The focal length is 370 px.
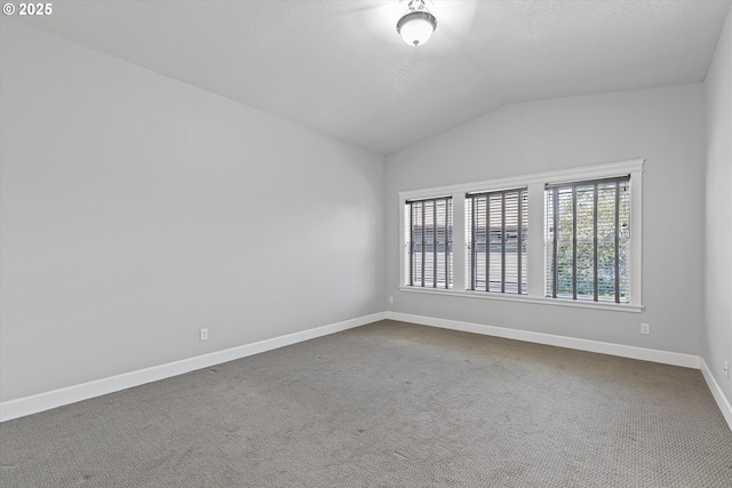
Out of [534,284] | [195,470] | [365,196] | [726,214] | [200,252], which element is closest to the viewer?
[195,470]

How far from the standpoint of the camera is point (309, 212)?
4965 millimetres

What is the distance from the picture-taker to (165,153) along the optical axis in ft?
11.7

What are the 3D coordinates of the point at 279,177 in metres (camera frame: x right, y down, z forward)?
(-1.09, -0.84, 4.60)

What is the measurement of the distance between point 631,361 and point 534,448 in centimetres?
246

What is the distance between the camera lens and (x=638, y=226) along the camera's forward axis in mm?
3979

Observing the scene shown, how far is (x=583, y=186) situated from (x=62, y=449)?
210 inches

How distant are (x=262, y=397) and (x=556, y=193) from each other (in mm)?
4064

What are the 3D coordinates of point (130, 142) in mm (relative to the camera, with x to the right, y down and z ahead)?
(-2145, -929, 3332)

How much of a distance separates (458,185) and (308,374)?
133 inches

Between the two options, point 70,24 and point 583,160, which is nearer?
point 70,24

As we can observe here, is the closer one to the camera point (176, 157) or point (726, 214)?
point (726, 214)

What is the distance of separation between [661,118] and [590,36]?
1477 mm

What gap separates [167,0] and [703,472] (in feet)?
15.0

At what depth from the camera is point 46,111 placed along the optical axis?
289 centimetres

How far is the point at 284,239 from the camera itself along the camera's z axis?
464 centimetres

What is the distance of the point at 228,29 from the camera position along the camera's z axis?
9.89 feet

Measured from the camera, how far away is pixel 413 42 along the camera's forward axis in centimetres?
294

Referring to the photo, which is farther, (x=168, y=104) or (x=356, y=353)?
(x=356, y=353)

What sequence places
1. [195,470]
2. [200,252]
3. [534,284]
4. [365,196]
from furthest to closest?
[365,196] > [534,284] > [200,252] > [195,470]

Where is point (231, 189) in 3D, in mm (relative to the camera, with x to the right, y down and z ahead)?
(-1507, -616, 4094)

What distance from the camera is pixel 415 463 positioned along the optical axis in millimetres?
2121

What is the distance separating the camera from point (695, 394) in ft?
9.96
